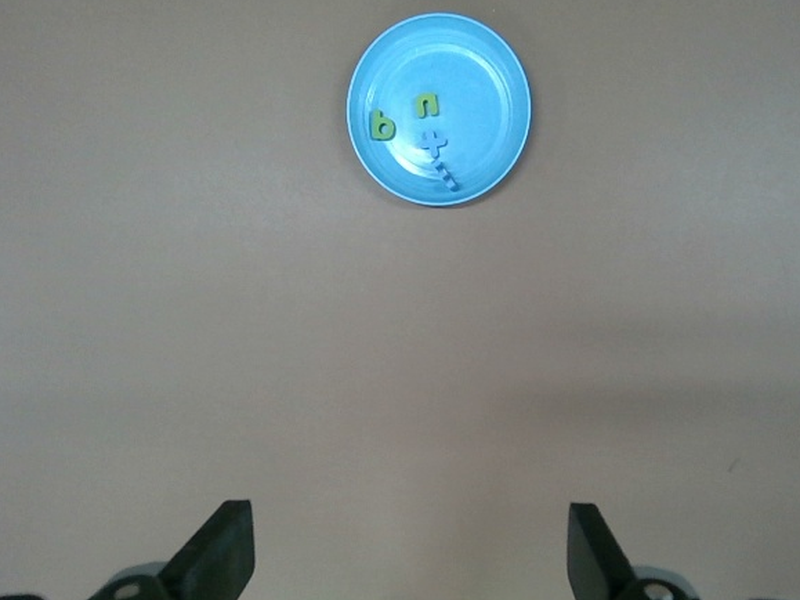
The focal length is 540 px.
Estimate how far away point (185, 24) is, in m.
0.593
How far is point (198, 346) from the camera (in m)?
0.650
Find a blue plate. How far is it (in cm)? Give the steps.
Location: (437, 97)
Endpoints: (347, 109), (529, 109)
Size in pixels = 529 − 347 = 182 px
Real size ≈ 19.9 cm
Depth = focal length × real size ÷ size in pixels = 540 × 19.9 ÷ 182 = 59.0 cm
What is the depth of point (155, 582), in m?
0.109
